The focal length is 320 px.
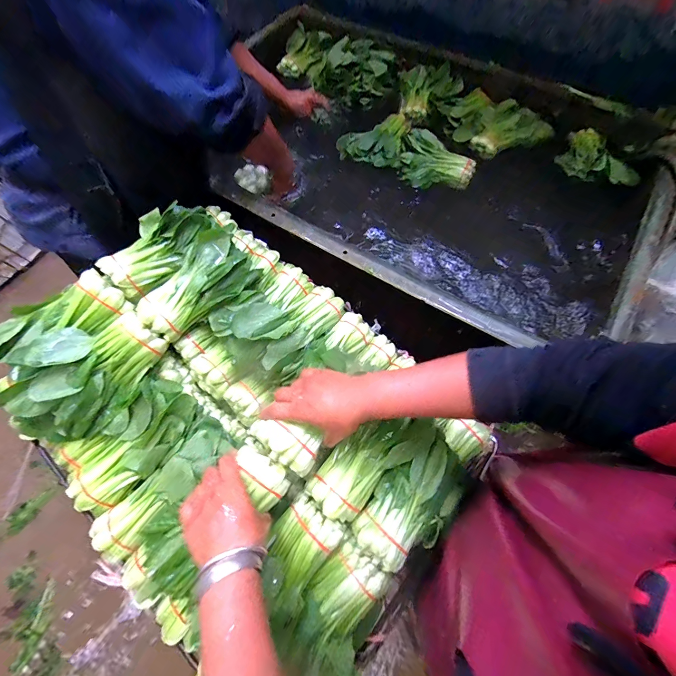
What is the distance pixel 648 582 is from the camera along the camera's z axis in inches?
6.67

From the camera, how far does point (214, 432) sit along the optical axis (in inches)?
20.82

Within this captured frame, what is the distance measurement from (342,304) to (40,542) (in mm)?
1542

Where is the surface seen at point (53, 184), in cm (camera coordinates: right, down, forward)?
(-53.1, -28.7, 60.2)

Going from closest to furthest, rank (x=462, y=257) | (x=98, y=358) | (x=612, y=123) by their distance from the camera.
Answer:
(x=98, y=358)
(x=462, y=257)
(x=612, y=123)

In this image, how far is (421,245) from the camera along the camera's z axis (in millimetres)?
759

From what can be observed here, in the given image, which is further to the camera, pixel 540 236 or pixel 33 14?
pixel 540 236

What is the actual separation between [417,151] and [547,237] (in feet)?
1.315

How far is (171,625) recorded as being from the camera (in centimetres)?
45.2

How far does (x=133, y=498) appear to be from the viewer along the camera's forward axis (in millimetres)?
507

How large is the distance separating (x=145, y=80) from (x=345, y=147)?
530 mm

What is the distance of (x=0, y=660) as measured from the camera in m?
1.143

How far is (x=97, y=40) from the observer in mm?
452

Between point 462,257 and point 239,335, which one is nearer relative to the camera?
point 239,335

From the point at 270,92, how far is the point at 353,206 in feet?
1.393

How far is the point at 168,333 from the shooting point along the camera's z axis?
572 mm

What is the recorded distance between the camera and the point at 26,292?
5.641 feet

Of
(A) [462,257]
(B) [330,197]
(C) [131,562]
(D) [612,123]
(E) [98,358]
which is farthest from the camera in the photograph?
(D) [612,123]

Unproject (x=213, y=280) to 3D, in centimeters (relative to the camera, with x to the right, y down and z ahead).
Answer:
(-22.7, -10.4, 58.7)

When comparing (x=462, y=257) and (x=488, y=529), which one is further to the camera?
(x=462, y=257)

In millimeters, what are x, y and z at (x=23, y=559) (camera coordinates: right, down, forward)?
(-1166, 821, 1193)

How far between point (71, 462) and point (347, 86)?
1.201 meters

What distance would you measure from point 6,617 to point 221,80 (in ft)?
5.940
